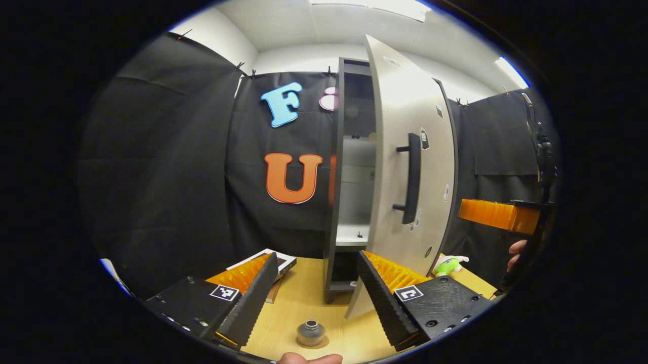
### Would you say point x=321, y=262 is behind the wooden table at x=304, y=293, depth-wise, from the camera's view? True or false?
True

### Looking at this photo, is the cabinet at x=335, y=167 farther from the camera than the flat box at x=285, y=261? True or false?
False

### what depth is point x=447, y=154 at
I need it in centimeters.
32.6 cm.

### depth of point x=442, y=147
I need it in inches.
Depth: 11.9 in.

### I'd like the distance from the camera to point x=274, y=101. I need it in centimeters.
It's about 85.0 cm away.

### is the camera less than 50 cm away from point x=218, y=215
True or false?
False

